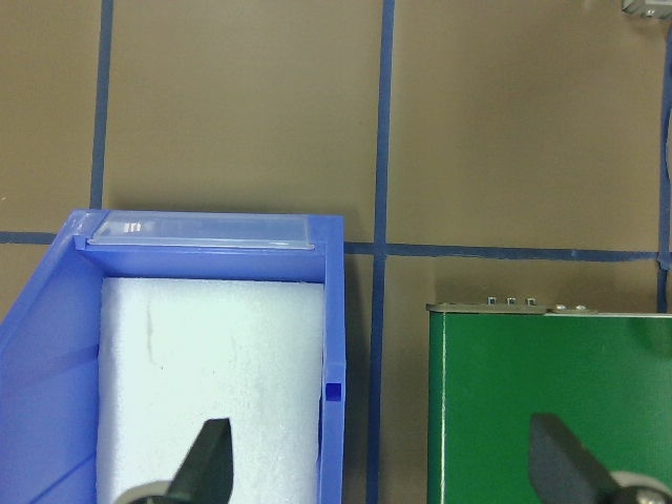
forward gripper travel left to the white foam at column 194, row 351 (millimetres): 210
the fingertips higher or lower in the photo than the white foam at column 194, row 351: lower
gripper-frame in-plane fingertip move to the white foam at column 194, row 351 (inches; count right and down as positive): [-4.9, 1.6]
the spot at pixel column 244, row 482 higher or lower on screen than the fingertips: lower
